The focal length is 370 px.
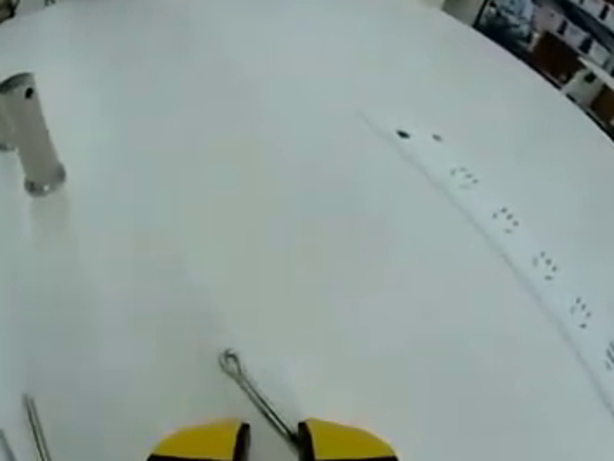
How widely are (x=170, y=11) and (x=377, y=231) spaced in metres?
0.372

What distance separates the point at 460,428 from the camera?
0.435 ft

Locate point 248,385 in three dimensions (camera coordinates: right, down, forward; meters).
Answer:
(-0.021, 0.058, 0.127)

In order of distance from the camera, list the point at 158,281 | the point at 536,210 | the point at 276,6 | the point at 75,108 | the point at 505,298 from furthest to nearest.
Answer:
the point at 276,6, the point at 536,210, the point at 75,108, the point at 505,298, the point at 158,281

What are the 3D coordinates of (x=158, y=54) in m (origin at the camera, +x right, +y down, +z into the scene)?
(-0.125, -0.159, 0.279)

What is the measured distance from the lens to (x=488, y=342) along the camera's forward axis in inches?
6.47

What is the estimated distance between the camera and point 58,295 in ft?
0.421

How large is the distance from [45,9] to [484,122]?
1.915ft

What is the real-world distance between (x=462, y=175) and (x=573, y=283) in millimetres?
116

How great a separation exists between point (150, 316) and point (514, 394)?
17.4 cm

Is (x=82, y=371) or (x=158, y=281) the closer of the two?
(x=82, y=371)

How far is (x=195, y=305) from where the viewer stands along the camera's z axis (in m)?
0.142

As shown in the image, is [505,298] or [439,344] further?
[505,298]

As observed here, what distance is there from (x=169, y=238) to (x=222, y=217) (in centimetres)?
2.8

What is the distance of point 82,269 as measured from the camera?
5.47 inches

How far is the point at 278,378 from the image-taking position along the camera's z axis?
0.131 m

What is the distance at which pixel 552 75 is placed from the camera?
3576 millimetres

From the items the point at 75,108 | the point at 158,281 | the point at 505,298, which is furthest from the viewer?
the point at 75,108

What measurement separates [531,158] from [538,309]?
19.2 cm

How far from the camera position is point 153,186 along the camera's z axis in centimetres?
17.8

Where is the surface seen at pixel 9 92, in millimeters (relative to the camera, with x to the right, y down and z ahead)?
(-127, -65, 114)

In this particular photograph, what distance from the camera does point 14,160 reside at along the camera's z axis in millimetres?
170
